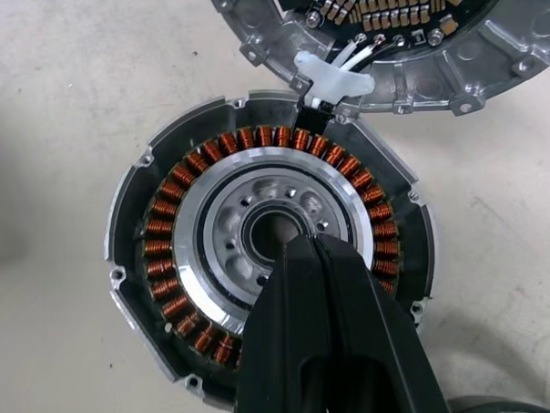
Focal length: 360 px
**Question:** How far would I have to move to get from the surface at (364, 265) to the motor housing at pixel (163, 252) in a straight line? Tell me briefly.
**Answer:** About 62 mm.

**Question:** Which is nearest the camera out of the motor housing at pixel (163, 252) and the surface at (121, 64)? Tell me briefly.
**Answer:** The motor housing at pixel (163, 252), I think.

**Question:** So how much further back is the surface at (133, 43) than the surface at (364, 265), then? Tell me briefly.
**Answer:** Around 83 mm, I think.

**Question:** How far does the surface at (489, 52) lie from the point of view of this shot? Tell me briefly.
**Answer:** Close to 90 mm.

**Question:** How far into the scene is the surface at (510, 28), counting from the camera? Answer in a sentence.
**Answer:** The depth is 84 mm.

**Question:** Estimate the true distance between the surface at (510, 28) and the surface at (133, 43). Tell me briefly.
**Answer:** Looks like 141 mm.

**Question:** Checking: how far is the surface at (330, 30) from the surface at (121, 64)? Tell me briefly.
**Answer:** Around 95 mm.

